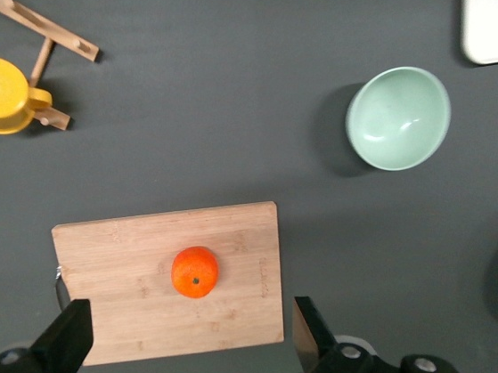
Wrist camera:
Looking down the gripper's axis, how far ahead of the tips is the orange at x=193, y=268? 11.7 inches
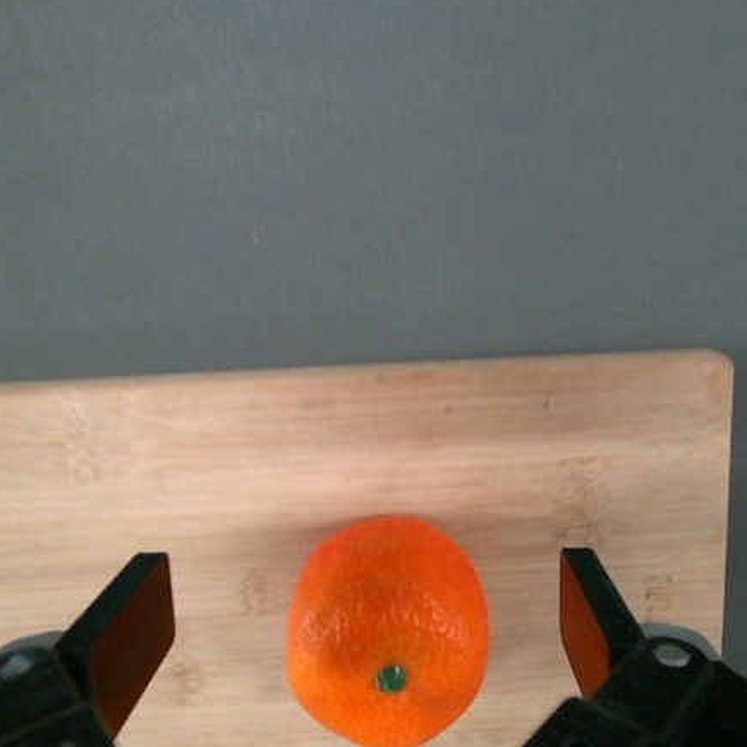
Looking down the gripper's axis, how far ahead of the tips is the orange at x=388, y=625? 1.2 inches
